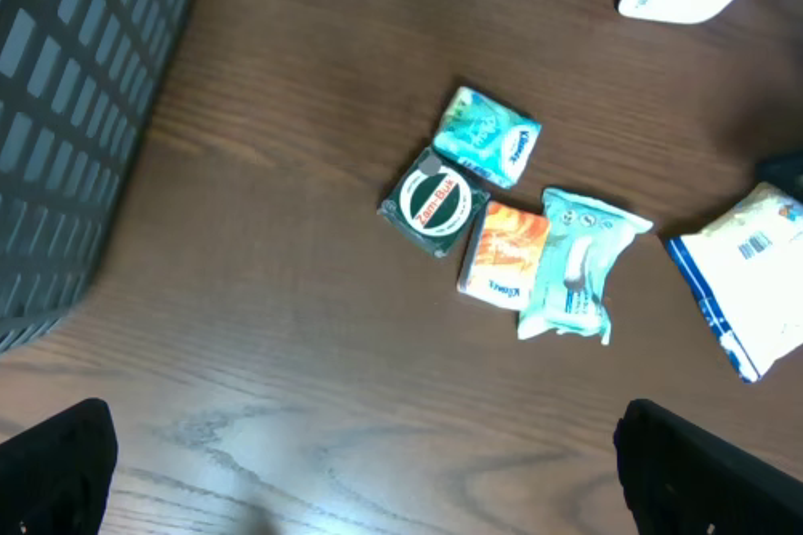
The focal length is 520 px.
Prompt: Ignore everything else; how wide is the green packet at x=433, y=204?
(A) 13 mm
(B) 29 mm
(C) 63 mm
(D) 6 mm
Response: (C)

